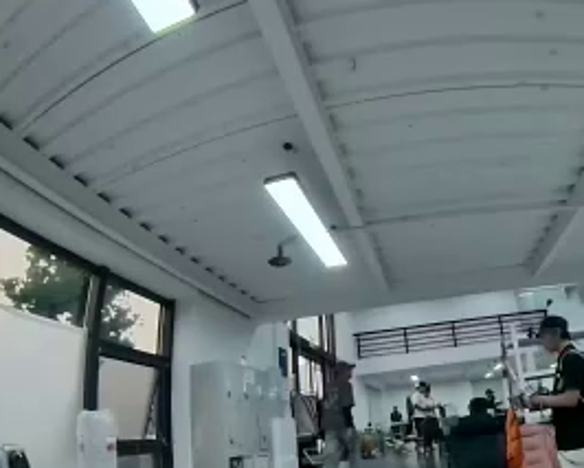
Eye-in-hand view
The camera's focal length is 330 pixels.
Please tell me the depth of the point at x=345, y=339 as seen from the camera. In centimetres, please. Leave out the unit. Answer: 484
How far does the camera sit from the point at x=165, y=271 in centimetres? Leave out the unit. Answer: 353
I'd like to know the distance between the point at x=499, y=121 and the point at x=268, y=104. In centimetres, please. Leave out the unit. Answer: 142
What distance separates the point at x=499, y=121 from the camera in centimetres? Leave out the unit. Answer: 197
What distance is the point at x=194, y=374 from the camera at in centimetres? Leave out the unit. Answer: 330
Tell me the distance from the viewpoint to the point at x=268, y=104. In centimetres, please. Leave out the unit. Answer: 211
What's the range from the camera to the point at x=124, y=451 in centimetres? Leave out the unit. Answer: 283
